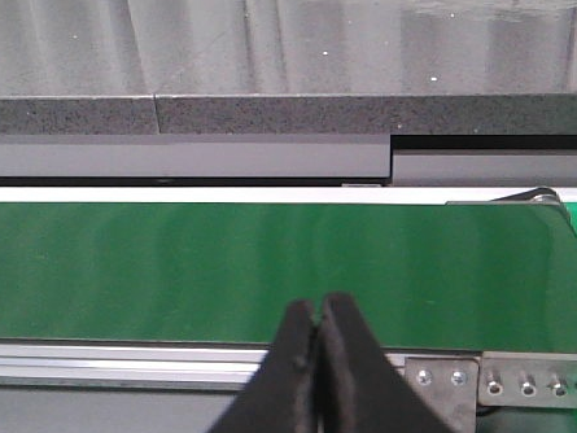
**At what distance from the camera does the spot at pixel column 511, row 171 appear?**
I'd say 60.3 cm.

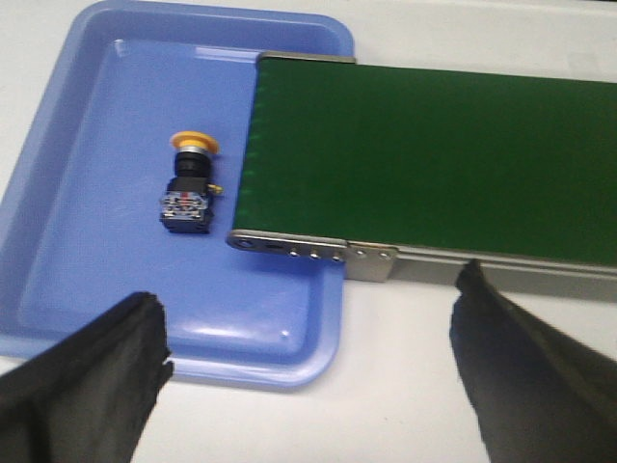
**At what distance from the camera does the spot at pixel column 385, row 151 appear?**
I'd say 33.9 cm.

